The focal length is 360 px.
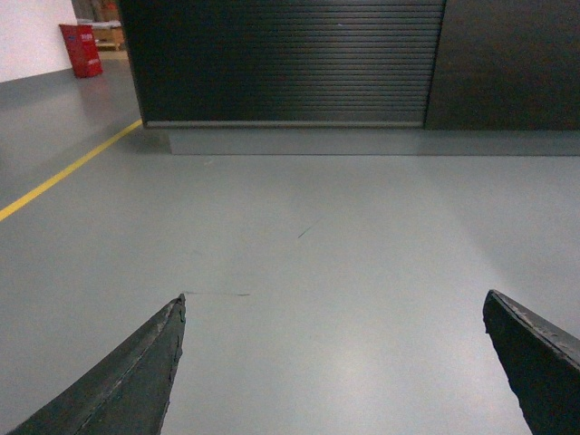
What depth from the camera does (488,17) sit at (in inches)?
57.47

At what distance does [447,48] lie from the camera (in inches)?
59.76

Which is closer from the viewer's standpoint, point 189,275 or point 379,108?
point 189,275

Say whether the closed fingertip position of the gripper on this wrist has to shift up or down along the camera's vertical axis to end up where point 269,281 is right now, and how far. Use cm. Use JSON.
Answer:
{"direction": "down", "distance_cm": 13.3}

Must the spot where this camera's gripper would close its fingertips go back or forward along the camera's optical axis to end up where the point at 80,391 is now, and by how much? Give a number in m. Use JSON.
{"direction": "back", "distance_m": 0.032}

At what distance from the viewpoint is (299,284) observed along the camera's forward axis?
991mm

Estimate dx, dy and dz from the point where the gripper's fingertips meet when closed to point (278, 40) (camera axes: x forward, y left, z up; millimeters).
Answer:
(1424, 87, 803)

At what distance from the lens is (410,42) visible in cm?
151.8

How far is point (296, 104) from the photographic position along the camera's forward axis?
1.650 metres

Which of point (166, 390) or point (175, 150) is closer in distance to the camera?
point (166, 390)

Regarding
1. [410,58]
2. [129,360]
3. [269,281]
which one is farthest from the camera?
[410,58]

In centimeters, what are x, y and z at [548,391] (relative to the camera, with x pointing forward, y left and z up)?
(7.5, -5.2, -3.5)

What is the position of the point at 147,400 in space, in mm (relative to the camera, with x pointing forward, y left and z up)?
(79, 33, -38)

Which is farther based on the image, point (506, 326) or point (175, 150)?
point (175, 150)

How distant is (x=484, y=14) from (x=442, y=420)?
152.6 cm

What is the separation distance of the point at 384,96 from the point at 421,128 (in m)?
0.234

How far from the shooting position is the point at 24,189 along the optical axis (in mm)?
1520

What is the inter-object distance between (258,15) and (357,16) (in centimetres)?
40.5

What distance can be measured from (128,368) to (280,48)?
1663mm

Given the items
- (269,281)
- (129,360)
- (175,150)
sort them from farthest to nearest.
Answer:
(175,150) > (269,281) > (129,360)

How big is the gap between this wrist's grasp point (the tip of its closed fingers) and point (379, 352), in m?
0.763

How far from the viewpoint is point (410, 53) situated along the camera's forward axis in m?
1.537

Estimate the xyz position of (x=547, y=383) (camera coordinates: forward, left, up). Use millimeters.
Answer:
(75, -52, -33)

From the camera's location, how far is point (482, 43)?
1.506 meters

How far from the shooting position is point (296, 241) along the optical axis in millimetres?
1169
